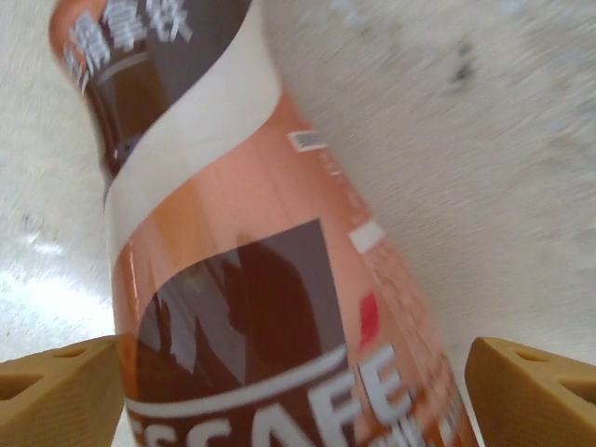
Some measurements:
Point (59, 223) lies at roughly 3.9 inches from the camera.
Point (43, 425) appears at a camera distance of 2.5 inches.
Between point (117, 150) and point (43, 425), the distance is 1.9 inches.
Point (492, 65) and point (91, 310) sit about 4.9 inches from each other.
